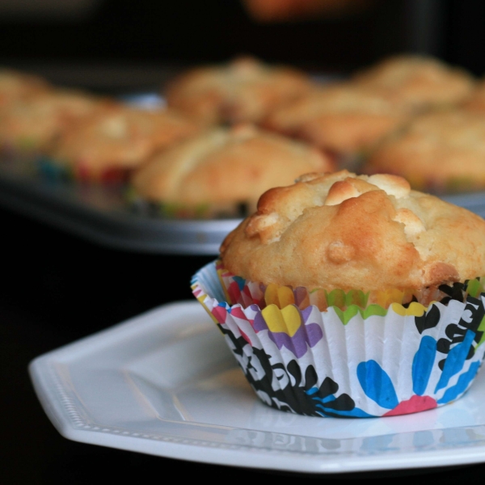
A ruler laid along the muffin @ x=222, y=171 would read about seven centimetres.
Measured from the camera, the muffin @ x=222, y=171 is forty-three centimetres away.
